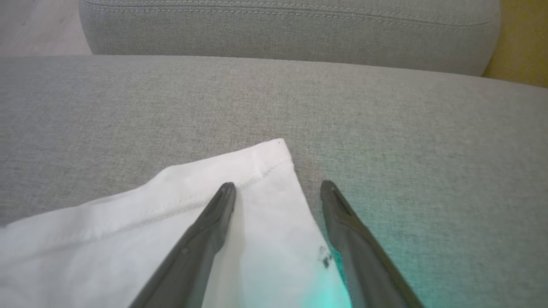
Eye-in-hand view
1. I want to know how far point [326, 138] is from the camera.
About 113 mm.
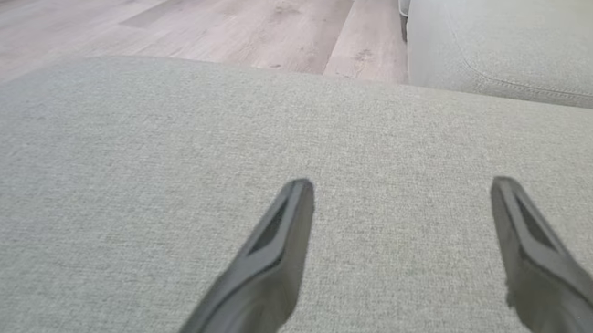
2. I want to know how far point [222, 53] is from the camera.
About 1509 mm.
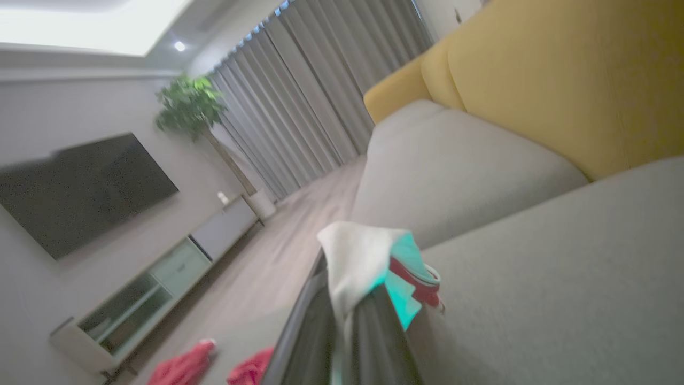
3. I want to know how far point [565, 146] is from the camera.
About 549 mm.
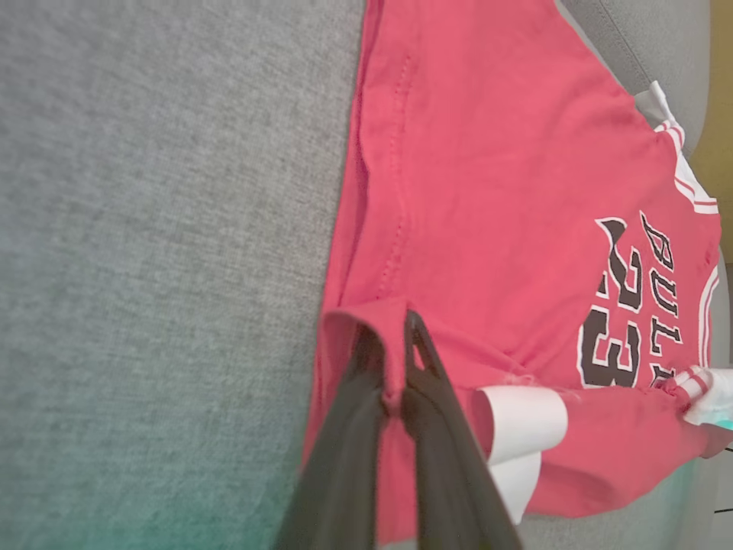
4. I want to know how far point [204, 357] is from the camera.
About 83 mm.
